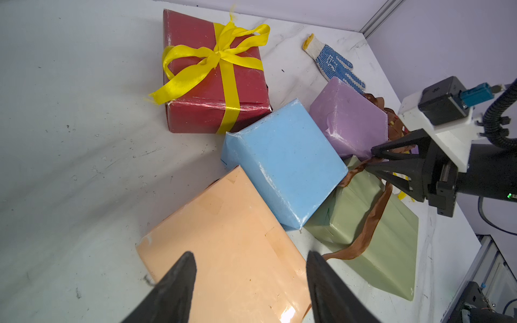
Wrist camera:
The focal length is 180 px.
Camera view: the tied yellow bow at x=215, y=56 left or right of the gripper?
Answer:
Left.
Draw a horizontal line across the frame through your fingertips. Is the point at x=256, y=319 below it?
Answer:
Yes.
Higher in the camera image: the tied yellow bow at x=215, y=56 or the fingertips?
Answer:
The tied yellow bow at x=215, y=56.
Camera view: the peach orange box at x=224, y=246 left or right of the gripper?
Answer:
Left.
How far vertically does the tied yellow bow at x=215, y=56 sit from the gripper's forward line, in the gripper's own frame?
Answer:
Up 93 millimetres.
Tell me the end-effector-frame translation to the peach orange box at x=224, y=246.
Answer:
Left 31 millimetres, down 69 millimetres, forward 65 millimetres.
